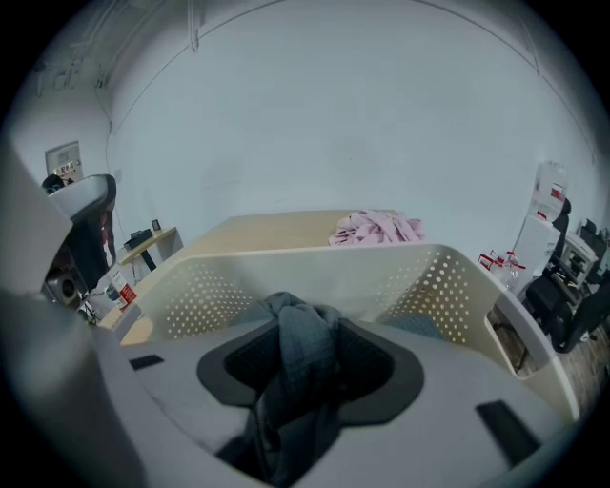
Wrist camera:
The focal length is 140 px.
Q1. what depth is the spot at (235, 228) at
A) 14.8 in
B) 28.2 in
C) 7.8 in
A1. B)

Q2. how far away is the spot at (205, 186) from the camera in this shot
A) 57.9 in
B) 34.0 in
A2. B)

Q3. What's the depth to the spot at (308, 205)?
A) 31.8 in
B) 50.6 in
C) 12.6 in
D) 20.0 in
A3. A)

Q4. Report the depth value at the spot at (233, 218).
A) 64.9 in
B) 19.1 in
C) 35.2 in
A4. C)

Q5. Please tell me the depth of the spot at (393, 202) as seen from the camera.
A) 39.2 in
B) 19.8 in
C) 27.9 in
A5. C)

